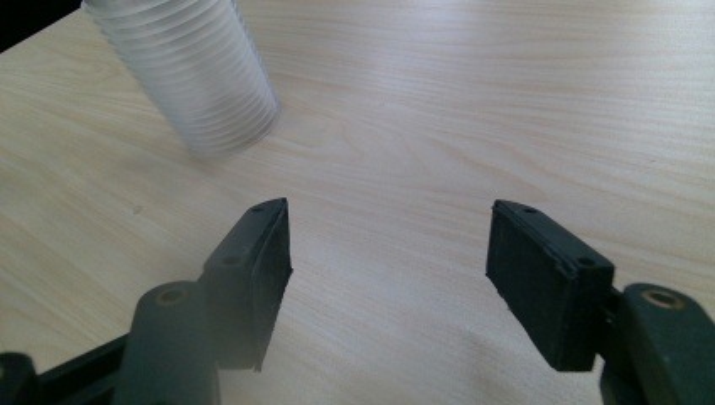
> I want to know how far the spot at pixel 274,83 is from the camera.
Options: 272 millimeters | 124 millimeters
272 millimeters
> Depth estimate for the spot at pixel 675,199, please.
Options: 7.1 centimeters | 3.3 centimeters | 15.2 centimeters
15.2 centimeters
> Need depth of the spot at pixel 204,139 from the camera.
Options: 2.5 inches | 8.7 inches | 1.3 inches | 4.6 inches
8.7 inches
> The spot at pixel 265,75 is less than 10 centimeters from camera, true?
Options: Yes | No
No
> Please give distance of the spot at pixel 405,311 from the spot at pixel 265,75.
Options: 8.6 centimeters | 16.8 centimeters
16.8 centimeters
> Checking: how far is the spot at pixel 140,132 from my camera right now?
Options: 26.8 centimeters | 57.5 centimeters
26.8 centimeters
